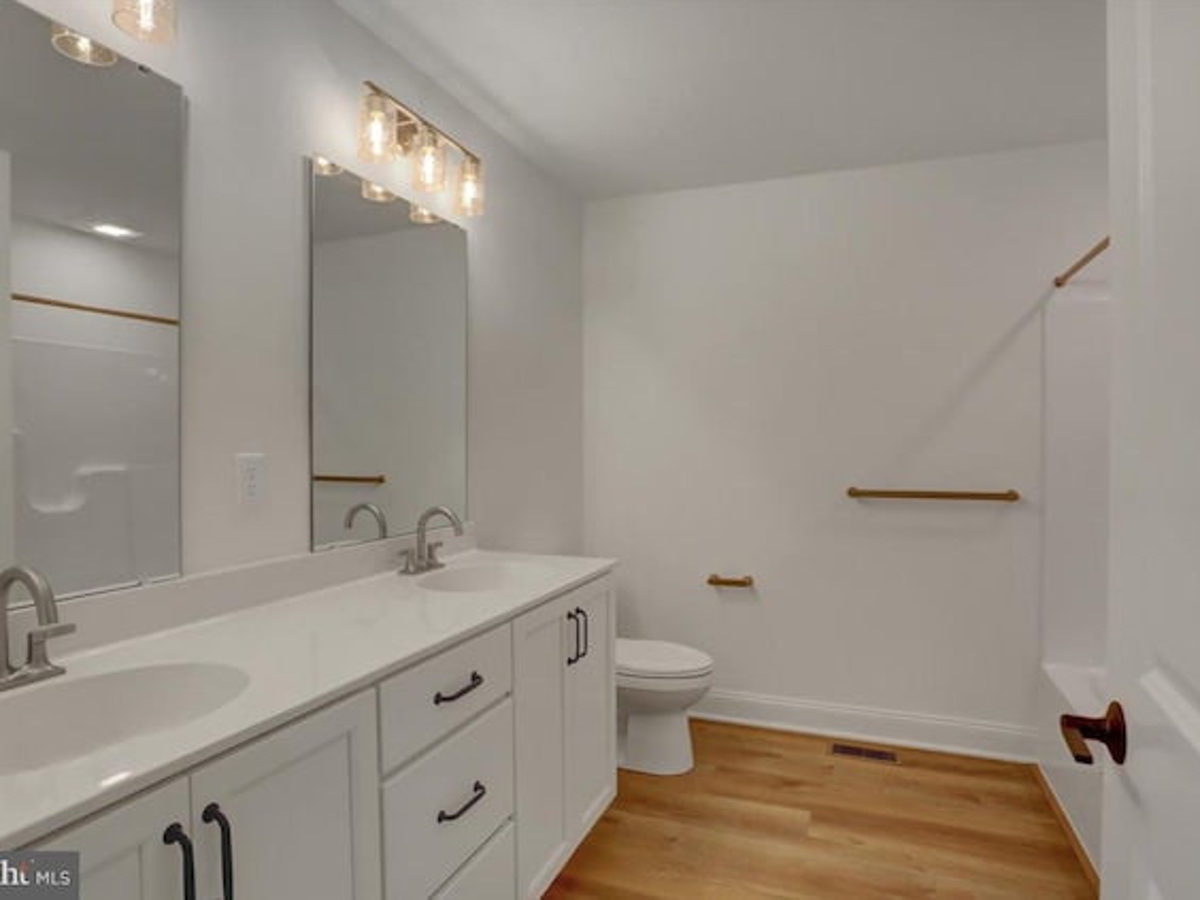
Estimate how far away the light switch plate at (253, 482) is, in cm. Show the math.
Edges: (251, 452), (251, 505)
Actual size: about 12.3 cm
Apparent size = 505 - 452 = 53 px
Focal length: about 670 px
Distance from the camera = focal length * actual size / apparent size = 670 * 12.3 / 53 = 155.5 cm
